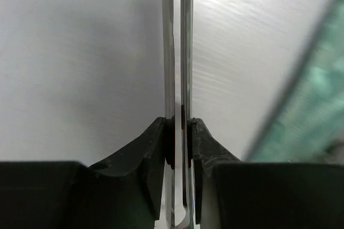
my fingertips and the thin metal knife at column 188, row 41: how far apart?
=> 51 mm
